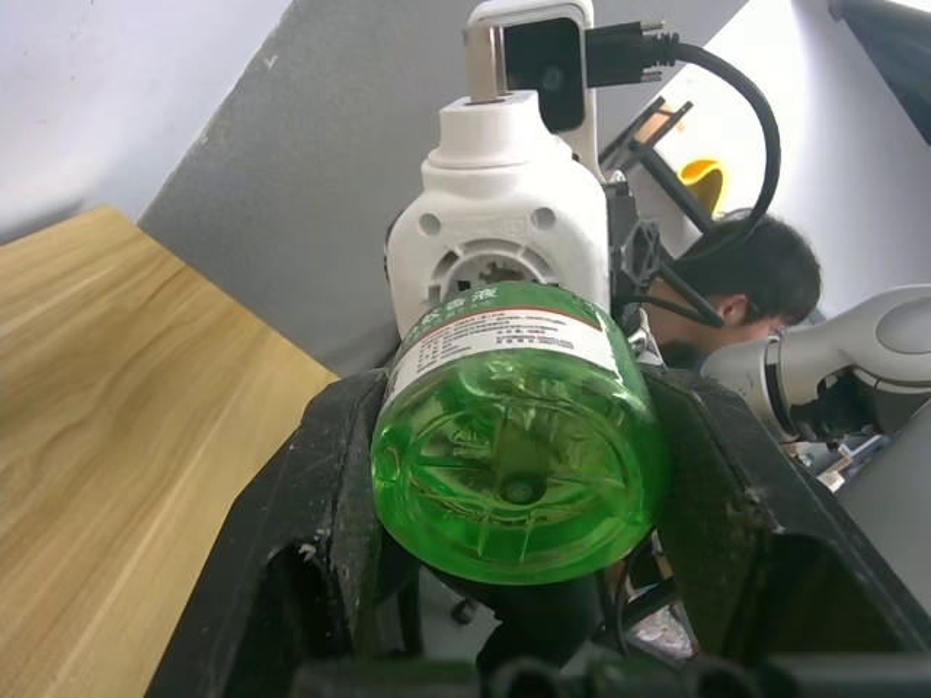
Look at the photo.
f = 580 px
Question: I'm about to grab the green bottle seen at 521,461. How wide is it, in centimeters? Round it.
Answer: 4 cm

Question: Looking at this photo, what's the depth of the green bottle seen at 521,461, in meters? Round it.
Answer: 0.08 m

